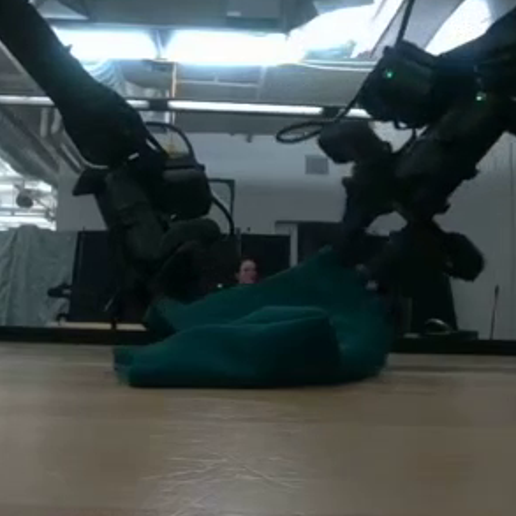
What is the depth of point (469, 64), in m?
0.50
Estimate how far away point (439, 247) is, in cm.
53.5
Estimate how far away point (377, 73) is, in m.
0.55
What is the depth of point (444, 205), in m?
0.50
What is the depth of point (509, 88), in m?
0.52
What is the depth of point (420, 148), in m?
0.51
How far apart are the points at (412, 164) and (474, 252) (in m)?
0.10
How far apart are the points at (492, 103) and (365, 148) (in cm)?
12.9
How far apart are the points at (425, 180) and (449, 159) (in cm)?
3.0
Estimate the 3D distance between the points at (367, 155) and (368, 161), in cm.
0.5
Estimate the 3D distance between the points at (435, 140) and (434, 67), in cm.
8.9
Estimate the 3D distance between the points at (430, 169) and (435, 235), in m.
0.07
